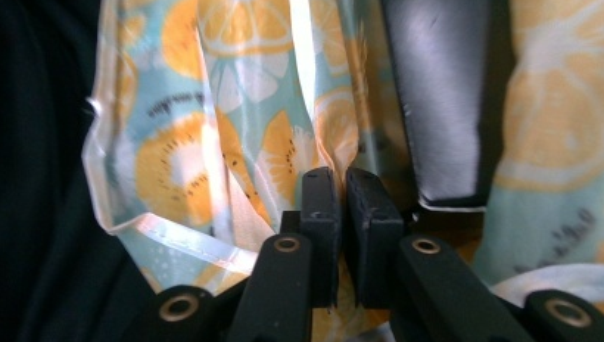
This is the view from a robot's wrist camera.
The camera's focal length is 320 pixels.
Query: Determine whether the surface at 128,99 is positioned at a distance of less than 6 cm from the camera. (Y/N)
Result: N
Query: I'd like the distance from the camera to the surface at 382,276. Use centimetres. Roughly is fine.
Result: 7
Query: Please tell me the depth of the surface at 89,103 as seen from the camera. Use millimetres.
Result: 191
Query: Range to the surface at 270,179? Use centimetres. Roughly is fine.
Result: 9
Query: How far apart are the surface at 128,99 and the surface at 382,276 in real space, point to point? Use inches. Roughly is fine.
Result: 5
